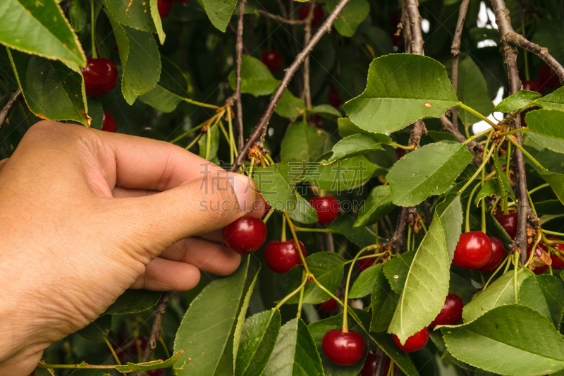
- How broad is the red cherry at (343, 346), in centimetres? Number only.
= 2.0
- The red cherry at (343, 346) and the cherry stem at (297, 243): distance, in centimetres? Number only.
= 5.6
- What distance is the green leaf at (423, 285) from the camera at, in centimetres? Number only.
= 19.8
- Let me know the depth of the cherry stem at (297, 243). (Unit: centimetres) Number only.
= 25.0
